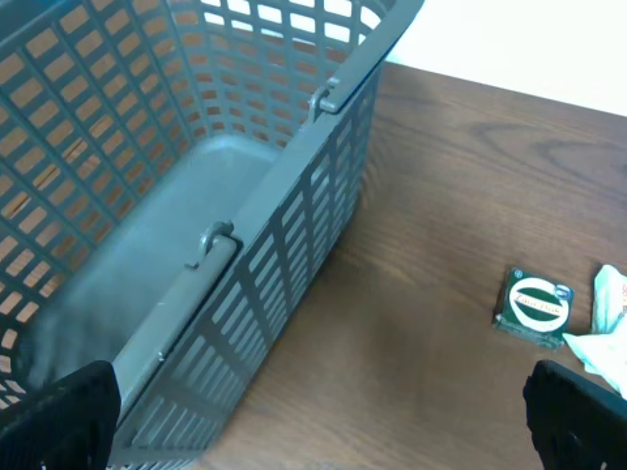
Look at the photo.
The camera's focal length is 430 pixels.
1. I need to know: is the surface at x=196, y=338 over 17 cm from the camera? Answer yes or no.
yes
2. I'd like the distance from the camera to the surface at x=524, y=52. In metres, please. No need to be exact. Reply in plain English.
The surface at x=524, y=52 appears at a camera distance of 0.57 m.
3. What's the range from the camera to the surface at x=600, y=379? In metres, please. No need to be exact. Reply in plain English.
Relative to the camera, the surface at x=600, y=379 sits at a depth of 0.40 m.
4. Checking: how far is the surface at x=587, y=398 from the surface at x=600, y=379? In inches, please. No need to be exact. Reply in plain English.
The actual distance between the surface at x=587, y=398 and the surface at x=600, y=379 is close to 16 in.
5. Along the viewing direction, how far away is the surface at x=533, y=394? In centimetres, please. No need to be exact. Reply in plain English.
The depth of the surface at x=533, y=394 is 9 cm.
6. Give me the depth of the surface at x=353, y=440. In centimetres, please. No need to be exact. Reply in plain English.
The surface at x=353, y=440 appears at a camera distance of 39 cm.
